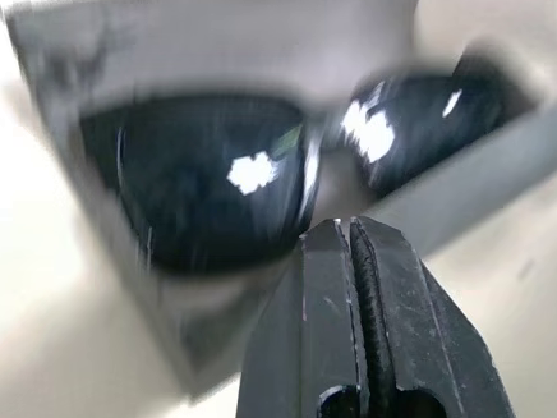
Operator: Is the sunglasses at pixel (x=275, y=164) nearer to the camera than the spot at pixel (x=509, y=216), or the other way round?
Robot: The sunglasses at pixel (x=275, y=164)
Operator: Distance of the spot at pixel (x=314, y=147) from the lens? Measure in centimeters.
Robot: 13.6 cm
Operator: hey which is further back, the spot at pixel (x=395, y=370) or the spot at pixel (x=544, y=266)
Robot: The spot at pixel (x=544, y=266)
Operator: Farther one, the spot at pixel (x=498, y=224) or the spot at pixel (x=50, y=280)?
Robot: The spot at pixel (x=498, y=224)
